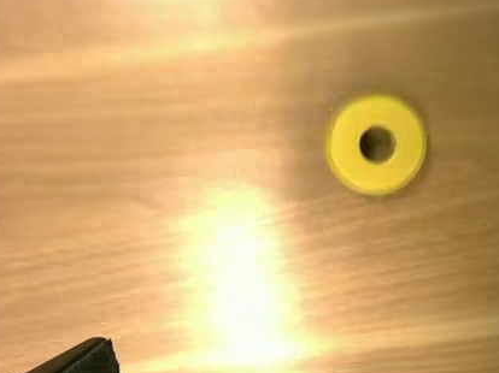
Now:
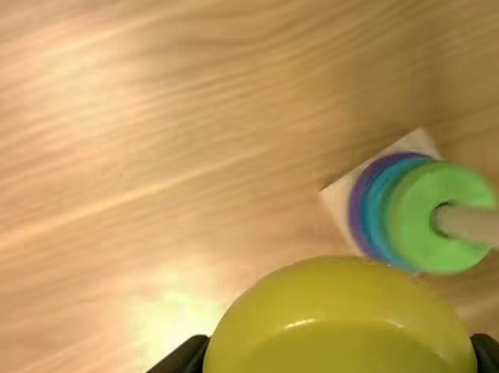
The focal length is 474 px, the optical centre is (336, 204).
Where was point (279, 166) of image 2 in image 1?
out of view
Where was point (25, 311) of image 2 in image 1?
[267, 137]
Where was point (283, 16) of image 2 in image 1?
out of view
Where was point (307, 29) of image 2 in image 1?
out of view
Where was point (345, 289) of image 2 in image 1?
moved
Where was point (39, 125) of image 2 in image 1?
out of view
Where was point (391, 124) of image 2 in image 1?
out of view
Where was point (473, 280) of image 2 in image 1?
out of view
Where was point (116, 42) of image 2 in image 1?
out of view
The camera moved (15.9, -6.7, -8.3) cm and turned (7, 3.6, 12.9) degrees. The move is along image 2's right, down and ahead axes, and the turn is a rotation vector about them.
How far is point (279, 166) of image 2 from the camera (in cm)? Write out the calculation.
Match in image 1: out of view, so can't triangulate
Estimated depth ≈ 32.8 cm
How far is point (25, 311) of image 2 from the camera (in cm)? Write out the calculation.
Match in image 1: (267, 137)
Lens distortion: small
Without the rotation = (267, 137) rotated by (-7, -3.6, -12.9) degrees = (230, 215)
Disparity in x = 230 - 25 = 205 px
Pixels from centre = 230 - 336 = -106 px
Depth = (focal length · move right - pixels from centre · move ahead) / disparity = (474 · 15.9 - (-106) · (-8.3)) / 205 = (7536.6 - 879.8) / 205 = 6656.8 / 205 = 32.5 cm
